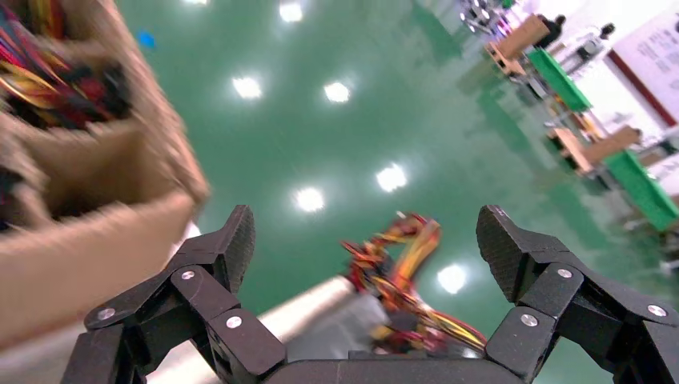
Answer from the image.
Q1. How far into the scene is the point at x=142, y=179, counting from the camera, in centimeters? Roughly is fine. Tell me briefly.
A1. I'd estimate 31 cm.

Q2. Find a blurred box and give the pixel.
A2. x=336, y=332

